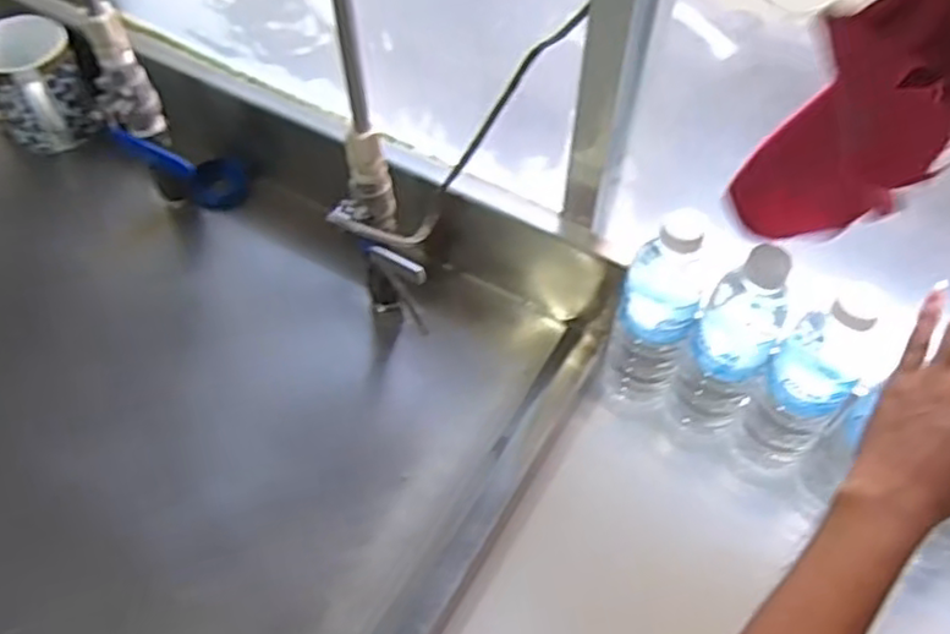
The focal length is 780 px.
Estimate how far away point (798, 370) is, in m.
0.60
